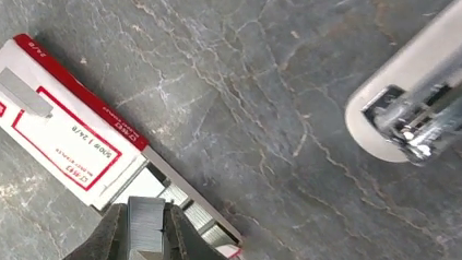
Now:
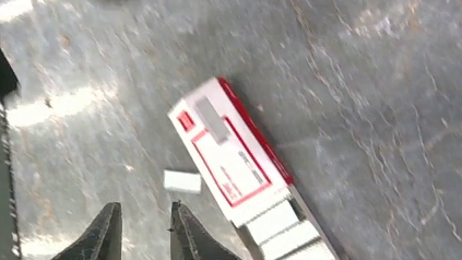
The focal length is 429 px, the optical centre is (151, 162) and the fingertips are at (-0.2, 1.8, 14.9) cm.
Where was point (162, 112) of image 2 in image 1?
out of view
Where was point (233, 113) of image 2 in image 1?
[48, 79]
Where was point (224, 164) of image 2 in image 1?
[59, 145]
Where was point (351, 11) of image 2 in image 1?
out of view
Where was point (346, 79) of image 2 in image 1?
[172, 1]
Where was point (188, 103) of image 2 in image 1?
out of view
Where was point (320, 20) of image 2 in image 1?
out of view
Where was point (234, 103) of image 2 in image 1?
[45, 66]
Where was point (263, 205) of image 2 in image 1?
[121, 181]
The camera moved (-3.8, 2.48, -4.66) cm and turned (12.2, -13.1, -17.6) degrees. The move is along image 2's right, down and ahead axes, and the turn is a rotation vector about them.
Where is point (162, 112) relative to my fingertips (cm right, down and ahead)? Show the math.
Same point in image 1: out of view, so can't triangulate
Depth: about 26.6 cm
Right of the camera = (x - centre x) * depth / focal length = (162 - 151) * 26.6 / 429 = 0.7 cm
Down from the camera = (y - centre y) * depth / focal length = (112 - 162) * 26.6 / 429 = -3.1 cm
From the fingertips = (right, down, depth) - fingertips = (0.7, -3.1, 26.6) - (-0.2, 1.8, 14.9) = (0.9, -4.9, 11.7) cm
Between the fingers? no
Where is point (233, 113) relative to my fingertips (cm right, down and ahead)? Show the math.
Same point in image 1: (48, 79)
Lens distortion: small
With the camera's turn undone = (48, 79) rotated by (-12.2, 13.1, 17.6) degrees = (163, 160)
Parallax in x = 163 - 233 = -70 px
Pixels from centre = 163 - 151 = 12 px
Depth = (focal length * move right - pixels from centre * move ahead) / parallax = (429 * (-3.8) - 12 * (-4.66)) / (-70) = (-1630.2 - (-55.92)) / (-70) = -1574.28 / (-70) = 22.5 cm
Right of the camera = (x - centre x) * depth / focal length = (233 - 151) * 22.5 / 429 = 4.3 cm
Down from the camera = (y - centre y) * depth / focal length = (113 - 162) * 22.5 / 429 = -2.6 cm
From the fingertips = (right, down, depth) - fingertips = (4.3, -2.6, 22.5) - (-0.2, 1.8, 14.9) = (4.5, -4.4, 7.6) cm
Between the fingers? no
